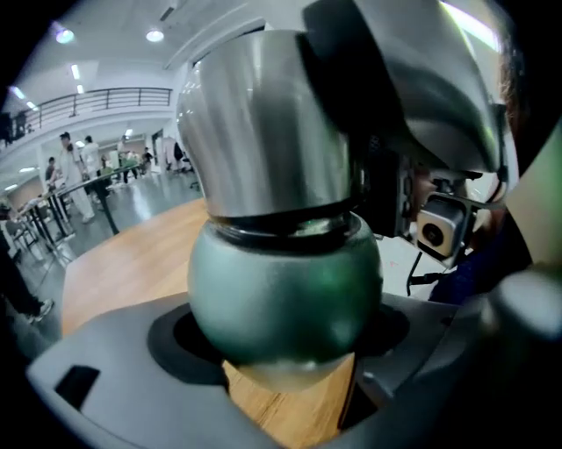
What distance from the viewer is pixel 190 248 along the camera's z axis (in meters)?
0.286
